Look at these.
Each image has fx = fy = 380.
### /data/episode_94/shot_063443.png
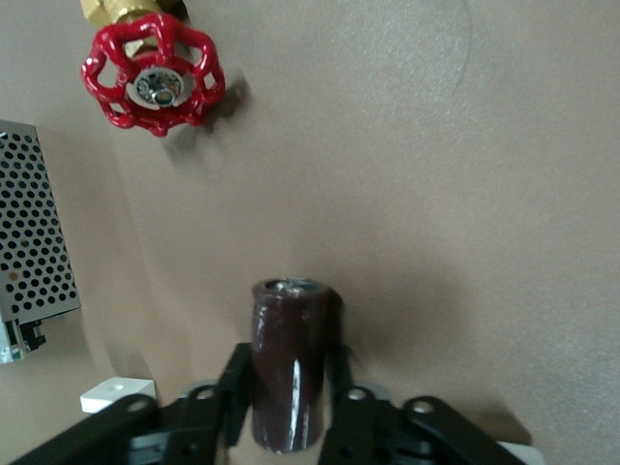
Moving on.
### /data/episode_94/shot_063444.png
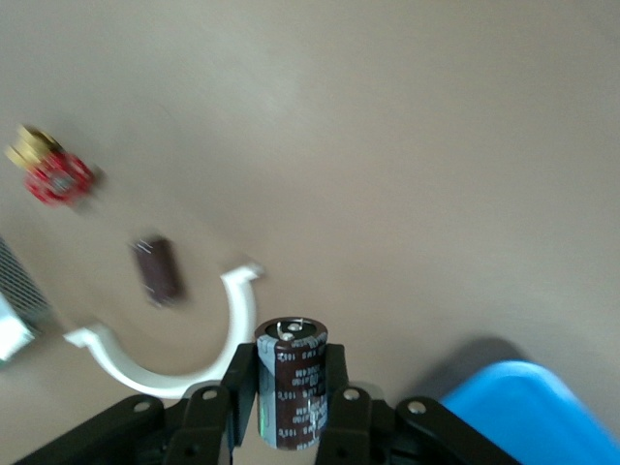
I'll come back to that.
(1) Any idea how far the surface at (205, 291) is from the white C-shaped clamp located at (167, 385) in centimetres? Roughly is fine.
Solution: 10 centimeters
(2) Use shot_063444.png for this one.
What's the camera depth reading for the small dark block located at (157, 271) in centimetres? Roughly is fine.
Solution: 34 centimeters
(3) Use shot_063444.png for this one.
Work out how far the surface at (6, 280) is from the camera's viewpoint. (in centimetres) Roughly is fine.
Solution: 36 centimeters
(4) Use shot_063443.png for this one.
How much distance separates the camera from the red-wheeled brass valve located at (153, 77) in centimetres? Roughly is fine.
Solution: 13 centimeters
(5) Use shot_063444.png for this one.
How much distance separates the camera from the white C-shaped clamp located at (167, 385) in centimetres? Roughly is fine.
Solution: 36 centimeters
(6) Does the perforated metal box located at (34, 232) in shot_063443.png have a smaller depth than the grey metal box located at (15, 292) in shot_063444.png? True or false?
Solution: True
